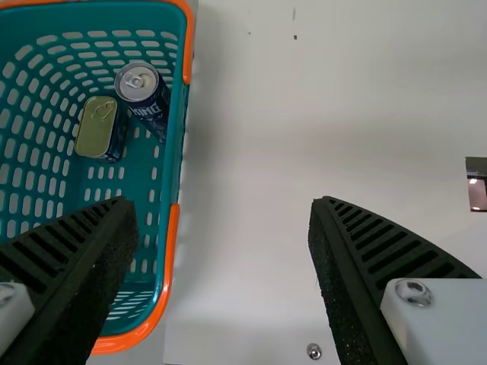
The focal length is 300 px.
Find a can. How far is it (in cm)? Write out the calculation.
Location: (141, 87)
Edges: (133, 113), (166, 86)
Apparent size = sqrt((166 - 133)^2 + (113 - 86)^2) = 43 px
True size: about 5.4 cm
Distance = focal length * true size / apparent size = 300 * 5.4 / 43 = 37.7 cm
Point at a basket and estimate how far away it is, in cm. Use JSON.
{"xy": [63, 57], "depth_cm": 42.6}
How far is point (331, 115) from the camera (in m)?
0.345
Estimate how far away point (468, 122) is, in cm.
33.3
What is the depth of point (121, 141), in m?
0.484
